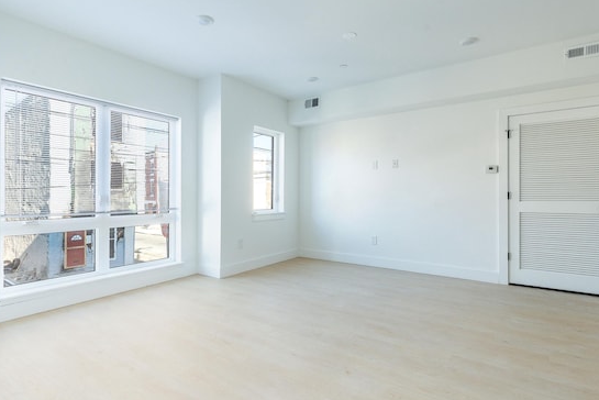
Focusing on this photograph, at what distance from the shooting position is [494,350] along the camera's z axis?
2.41m

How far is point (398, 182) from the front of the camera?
5.04m

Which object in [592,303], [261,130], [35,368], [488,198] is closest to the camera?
[35,368]

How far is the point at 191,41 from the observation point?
3.48 meters

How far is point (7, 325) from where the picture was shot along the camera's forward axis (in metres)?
2.68

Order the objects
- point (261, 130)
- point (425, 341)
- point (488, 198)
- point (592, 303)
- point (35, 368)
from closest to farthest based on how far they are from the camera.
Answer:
point (35, 368), point (425, 341), point (592, 303), point (488, 198), point (261, 130)

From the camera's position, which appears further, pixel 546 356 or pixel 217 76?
pixel 217 76

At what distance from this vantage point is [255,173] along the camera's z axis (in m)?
5.37

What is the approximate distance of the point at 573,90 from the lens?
387cm

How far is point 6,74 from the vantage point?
9.34 feet

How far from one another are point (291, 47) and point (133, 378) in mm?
3463

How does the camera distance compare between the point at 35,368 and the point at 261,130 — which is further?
the point at 261,130

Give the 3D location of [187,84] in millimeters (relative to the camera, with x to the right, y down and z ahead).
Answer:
(-1596, -1644, 4530)

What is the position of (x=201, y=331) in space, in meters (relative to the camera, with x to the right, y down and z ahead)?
(-0.82, 1.10, 2.65)

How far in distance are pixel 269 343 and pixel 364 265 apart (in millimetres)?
3114

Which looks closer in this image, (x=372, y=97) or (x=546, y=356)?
(x=546, y=356)

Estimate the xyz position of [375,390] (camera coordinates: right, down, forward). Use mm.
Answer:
(440, 1113, 1874)

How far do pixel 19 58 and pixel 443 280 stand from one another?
5.37 meters

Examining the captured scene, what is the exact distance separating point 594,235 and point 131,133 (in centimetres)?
562

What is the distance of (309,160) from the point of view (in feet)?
19.5

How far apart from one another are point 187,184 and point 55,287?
1989mm

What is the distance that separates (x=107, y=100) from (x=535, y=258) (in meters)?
5.50

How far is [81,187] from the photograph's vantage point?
346 cm
